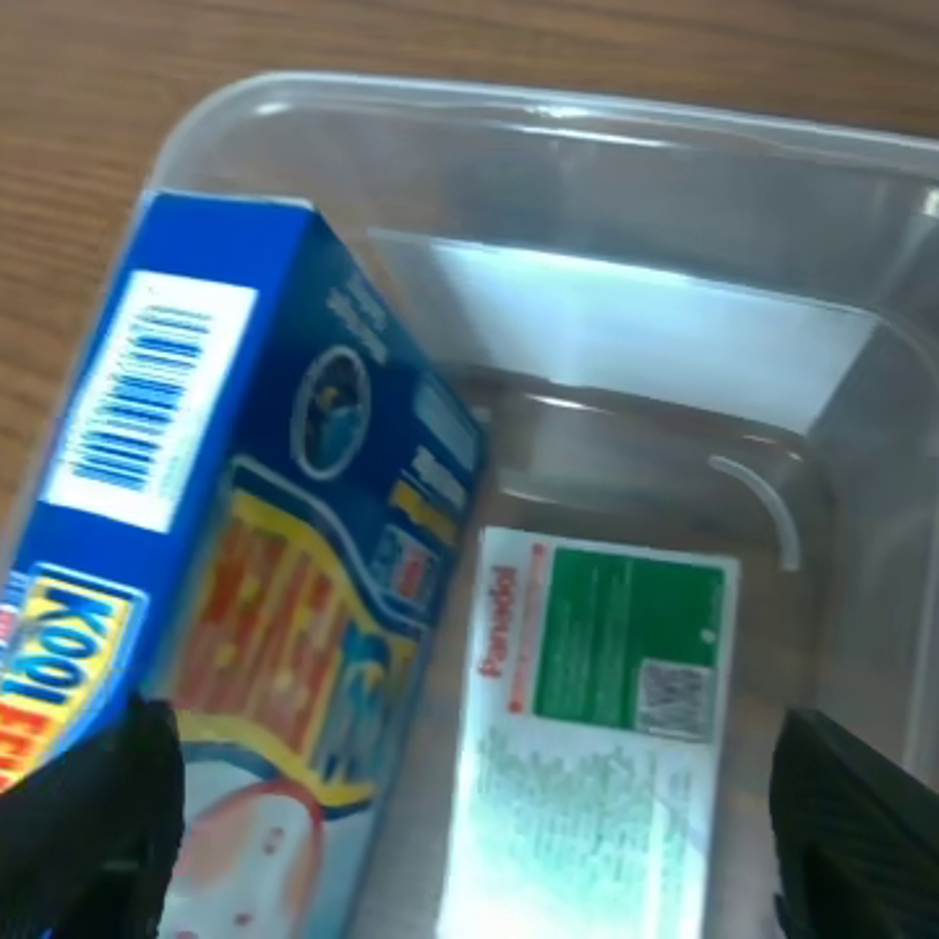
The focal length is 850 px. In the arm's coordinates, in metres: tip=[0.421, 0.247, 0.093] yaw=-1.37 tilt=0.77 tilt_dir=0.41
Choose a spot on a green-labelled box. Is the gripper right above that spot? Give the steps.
Green-labelled box: pixel (590, 708)
Going straight down, the gripper lands at: (546, 764)
Gap right in the image ≈ 0.009 m
Gap up in the image ≈ 0.010 m
Image right, in the arm's axes = (cos(yaw), sin(yaw)) = (cos(-1.37), sin(-1.37)) = (0.199, -0.980)
Image up, in the arm's axes = (-sin(yaw), cos(yaw)) = (0.980, 0.199)
Move = gap right · image right + gap up · image up = 0.009 · (0.199, -0.980) + 0.010 · (0.980, 0.199) = (0.012, -0.007) m
Goal = tip + move = (0.421, 0.247) + (0.012, -0.007) = (0.433, 0.240) m
Length of the move = √(0.012² + (-0.007)²) = 0.014 m
Lined up (within 0.02 m)? 0.014 < 0.02, so yes
